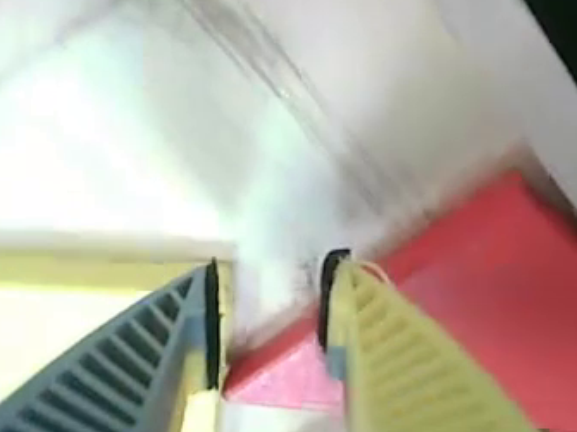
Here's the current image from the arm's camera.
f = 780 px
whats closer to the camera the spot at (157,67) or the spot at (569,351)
spot at (157,67)
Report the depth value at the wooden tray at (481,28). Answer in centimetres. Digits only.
10.5
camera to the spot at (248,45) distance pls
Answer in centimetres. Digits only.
10.8
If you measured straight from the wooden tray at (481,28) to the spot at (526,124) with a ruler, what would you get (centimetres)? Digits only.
1.8
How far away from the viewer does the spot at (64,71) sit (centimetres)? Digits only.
10.9
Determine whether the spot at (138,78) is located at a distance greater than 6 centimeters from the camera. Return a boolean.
true
